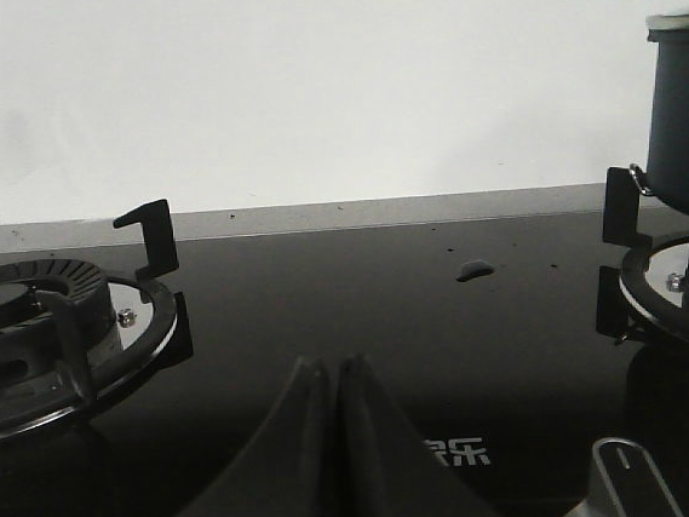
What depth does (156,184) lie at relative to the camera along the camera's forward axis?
22.33 inches

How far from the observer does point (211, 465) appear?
0.247 meters

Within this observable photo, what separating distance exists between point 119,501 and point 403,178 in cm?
40.3

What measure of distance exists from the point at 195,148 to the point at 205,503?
51.8 cm

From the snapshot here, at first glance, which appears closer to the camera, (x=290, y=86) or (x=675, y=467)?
(x=675, y=467)

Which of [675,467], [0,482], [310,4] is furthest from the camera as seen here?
[310,4]

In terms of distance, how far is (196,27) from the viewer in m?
0.510

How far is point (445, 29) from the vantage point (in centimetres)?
51.5

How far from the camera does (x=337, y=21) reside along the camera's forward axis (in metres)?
0.511

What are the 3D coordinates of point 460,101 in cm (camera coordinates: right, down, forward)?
(10.6, -14.3, 53.9)

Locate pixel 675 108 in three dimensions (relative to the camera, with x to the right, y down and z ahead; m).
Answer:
(0.156, -0.071, 0.285)

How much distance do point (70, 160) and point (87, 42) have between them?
11.0cm

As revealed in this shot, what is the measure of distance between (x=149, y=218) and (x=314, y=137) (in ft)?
0.700

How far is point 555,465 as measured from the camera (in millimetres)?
232

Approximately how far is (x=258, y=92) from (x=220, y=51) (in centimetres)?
4.7

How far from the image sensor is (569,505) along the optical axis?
0.215m

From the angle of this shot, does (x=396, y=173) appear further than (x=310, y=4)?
Yes

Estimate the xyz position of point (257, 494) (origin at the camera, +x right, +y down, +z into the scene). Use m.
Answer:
(-0.010, 0.027, 0.070)

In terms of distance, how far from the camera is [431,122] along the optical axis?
54.7 centimetres

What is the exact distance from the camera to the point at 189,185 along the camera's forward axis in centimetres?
56.8

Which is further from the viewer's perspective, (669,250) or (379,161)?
(379,161)

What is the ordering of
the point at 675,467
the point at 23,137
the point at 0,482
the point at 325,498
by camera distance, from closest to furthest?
the point at 325,498
the point at 675,467
the point at 0,482
the point at 23,137
